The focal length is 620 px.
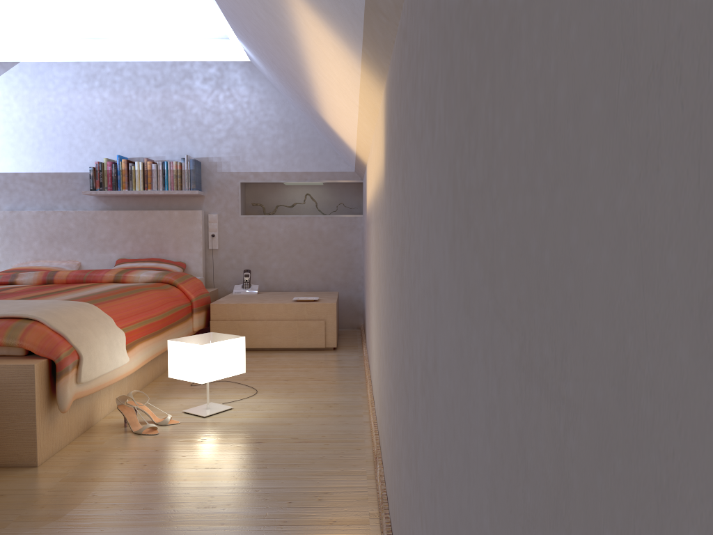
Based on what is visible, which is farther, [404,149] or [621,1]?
[404,149]

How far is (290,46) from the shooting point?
271 centimetres

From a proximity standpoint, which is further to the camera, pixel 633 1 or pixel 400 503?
pixel 400 503

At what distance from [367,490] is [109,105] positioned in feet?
13.9

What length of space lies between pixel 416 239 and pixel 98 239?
15.1 feet

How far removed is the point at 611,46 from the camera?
0.24 m

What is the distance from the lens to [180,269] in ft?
16.0

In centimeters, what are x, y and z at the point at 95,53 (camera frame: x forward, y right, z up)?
(502, -213, 174)

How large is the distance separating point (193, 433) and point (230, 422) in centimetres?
19

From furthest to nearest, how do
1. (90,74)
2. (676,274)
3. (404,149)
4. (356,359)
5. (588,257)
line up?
(90,74)
(356,359)
(404,149)
(588,257)
(676,274)

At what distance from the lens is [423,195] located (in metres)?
0.86

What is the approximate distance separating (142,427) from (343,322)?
9.00 feet

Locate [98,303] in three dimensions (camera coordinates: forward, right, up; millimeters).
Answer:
(2876, -1201, -167)

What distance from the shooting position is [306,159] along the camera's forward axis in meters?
5.09

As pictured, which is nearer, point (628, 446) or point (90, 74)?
point (628, 446)

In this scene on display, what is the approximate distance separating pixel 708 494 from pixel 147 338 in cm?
314

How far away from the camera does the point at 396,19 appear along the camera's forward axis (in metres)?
1.28

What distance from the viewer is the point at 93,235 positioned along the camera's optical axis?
5.00 metres

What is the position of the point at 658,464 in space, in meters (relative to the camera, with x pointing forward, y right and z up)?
(0.20, 0.10, -0.07)

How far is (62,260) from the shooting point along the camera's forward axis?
16.4ft

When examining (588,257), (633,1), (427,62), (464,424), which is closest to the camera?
(633,1)

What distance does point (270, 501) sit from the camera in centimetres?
185

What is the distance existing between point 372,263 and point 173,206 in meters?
2.69
